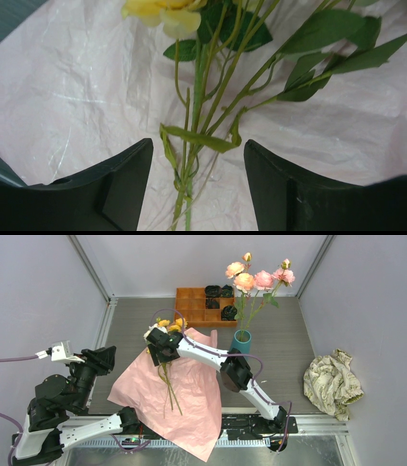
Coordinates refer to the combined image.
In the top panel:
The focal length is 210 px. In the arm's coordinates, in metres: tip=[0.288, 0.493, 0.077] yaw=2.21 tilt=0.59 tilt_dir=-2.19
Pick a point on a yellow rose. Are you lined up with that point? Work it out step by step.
Yellow rose: at (162, 11)
Going straight down, the gripper lands at: (200, 137)
Offset right in the image ≈ -0.018 m
Offset up in the image ≈ 0.085 m
Image right, in the arm's axes = (cos(yaw), sin(yaw)) = (cos(2.21), sin(2.21)) = (-0.597, 0.803)
Image up, in the arm's axes = (-sin(yaw), cos(yaw)) = (-0.803, -0.597)
Move = offset right · image right + offset up · image up = -0.018 · (-0.597, 0.803) + 0.085 · (-0.803, -0.597) = (-0.058, -0.065) m
Goal = tip + move = (0.288, 0.493) + (-0.058, -0.065) = (0.230, 0.428) m
Length of the move = √((-0.058)² + (-0.065)²) = 0.087 m
Lined up (within 0.02 m)? 0.087 ≥ 0.02, so no
